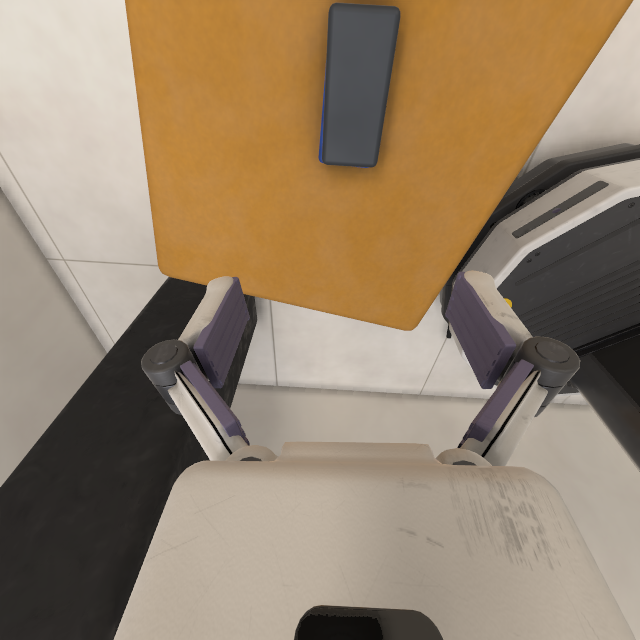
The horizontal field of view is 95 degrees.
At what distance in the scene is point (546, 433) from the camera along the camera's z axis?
43.52 inches

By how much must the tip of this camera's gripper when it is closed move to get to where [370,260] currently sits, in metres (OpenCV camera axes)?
(0.047, -0.058, 0.204)

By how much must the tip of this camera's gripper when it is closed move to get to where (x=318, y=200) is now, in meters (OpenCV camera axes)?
(-0.013, -0.111, 0.162)

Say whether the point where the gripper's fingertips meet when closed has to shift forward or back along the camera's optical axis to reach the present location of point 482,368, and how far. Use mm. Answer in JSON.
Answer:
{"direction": "back", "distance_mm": 31}

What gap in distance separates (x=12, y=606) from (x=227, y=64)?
0.558 meters

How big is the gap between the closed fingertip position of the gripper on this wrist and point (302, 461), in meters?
0.089

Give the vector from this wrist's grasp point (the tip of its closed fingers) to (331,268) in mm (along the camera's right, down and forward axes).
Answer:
(2, -51, 214)

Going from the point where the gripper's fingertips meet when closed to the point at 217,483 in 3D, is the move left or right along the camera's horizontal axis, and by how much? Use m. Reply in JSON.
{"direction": "left", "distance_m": 0.030}

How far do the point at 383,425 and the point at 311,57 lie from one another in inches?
42.94

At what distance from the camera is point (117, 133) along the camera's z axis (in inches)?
24.81

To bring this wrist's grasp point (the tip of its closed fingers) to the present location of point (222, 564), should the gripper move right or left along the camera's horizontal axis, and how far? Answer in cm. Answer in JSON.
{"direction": "left", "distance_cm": 2.7}

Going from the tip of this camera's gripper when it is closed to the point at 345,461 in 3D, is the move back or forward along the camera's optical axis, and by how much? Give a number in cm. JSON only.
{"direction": "back", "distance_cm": 7.8}

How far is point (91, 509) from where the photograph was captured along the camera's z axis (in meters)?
0.363

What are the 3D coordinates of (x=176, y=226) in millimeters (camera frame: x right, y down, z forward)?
(-160, -104, 322)

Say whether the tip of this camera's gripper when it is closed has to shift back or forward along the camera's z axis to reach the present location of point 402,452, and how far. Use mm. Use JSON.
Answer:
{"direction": "back", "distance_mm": 76}

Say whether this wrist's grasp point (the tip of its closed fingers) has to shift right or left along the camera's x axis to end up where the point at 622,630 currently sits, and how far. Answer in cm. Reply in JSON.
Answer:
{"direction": "right", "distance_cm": 2.7}

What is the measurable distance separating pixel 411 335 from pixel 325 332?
0.295m

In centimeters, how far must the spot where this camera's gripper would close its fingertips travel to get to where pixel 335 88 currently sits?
18.8

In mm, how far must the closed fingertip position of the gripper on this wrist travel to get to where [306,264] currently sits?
220

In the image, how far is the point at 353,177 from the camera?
0.281 m
